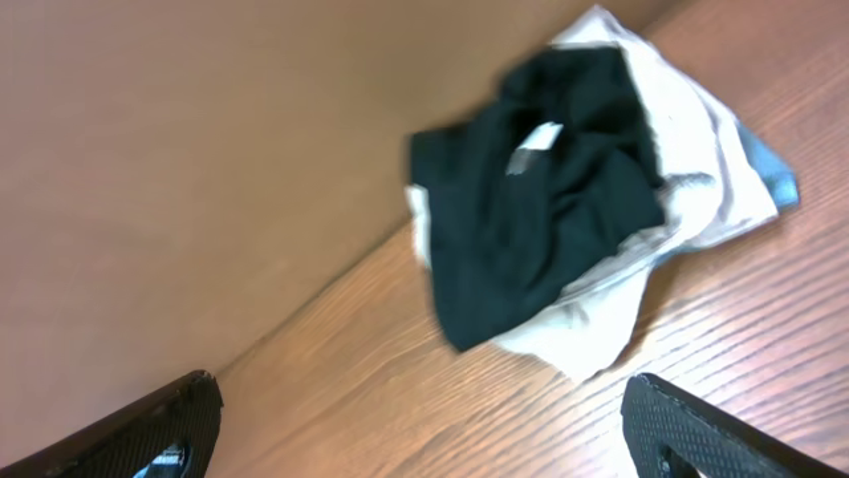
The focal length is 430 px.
Width-wise, the dark fabric comes in at 20.3cm.
Measured from the camera, the dark fabric is 29.7cm away.
